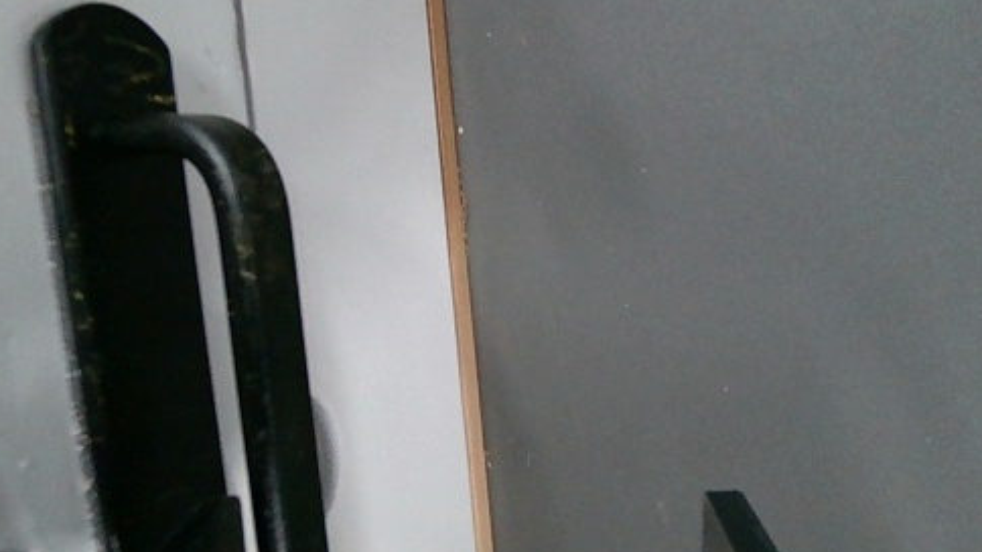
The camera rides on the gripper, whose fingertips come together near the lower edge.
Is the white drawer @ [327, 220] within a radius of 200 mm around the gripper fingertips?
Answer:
yes
